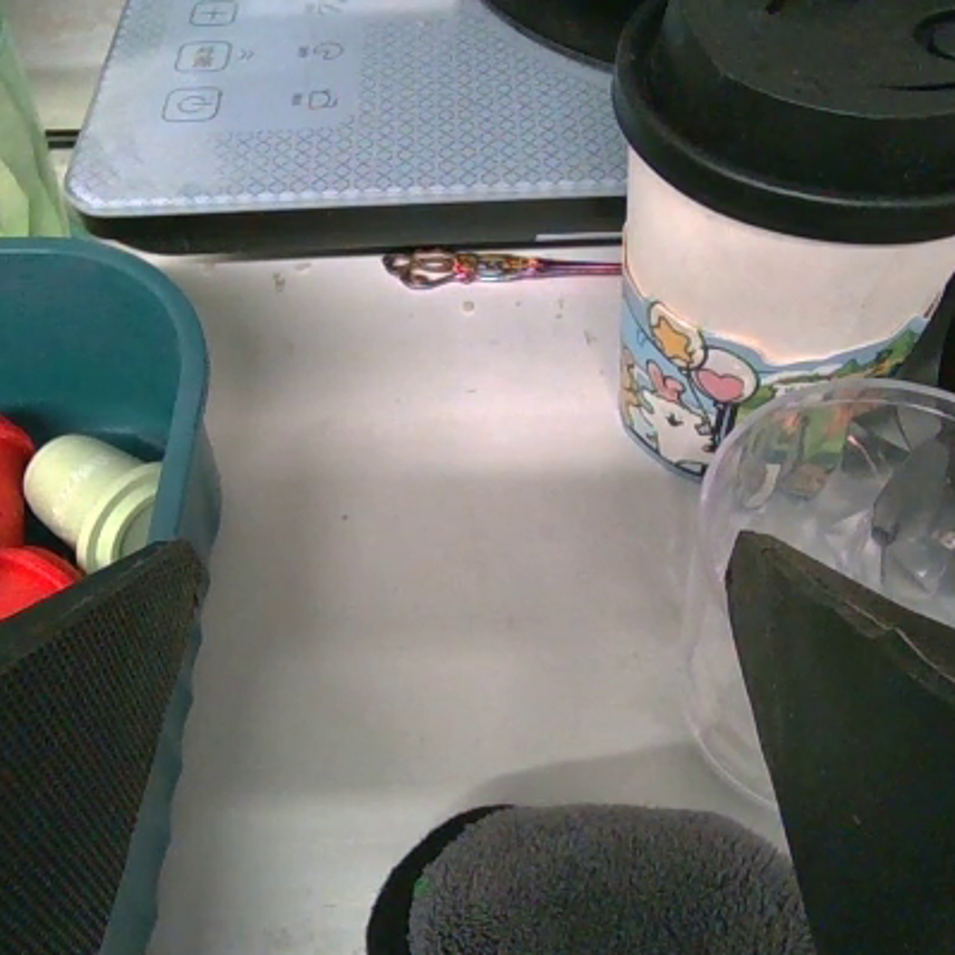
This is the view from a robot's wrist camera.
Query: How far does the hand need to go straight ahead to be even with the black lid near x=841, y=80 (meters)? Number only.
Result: 0.07
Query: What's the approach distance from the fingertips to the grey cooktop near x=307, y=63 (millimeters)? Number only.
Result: 207
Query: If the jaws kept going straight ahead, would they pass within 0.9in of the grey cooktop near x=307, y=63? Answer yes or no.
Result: no
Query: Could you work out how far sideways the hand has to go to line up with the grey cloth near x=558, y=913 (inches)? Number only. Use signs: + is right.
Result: +1
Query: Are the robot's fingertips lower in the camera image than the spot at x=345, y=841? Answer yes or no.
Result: no
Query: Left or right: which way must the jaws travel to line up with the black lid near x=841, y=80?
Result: right
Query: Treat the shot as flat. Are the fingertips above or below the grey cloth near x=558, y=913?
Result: above
